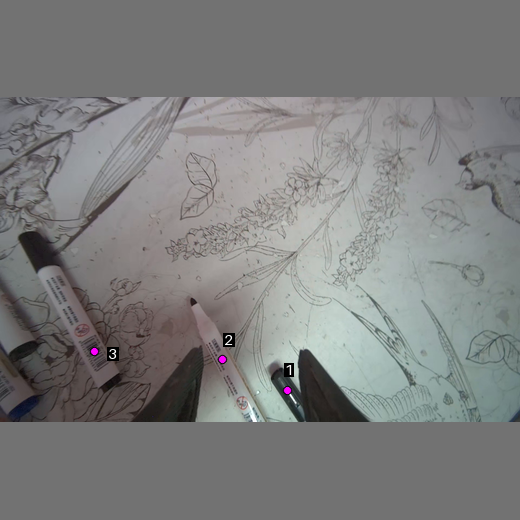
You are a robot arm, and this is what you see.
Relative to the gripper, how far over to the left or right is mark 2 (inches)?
For mark 2: 0.8 inches to the left.

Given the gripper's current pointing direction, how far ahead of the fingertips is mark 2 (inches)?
About 1.3 inches, forward only.

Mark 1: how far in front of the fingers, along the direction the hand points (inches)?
Roughly 0.8 inches.

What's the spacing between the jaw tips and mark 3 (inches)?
My estimate: 4.9 inches.

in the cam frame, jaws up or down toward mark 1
It's down.

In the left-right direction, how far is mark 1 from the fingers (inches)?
Probably 1.2 inches to the right.

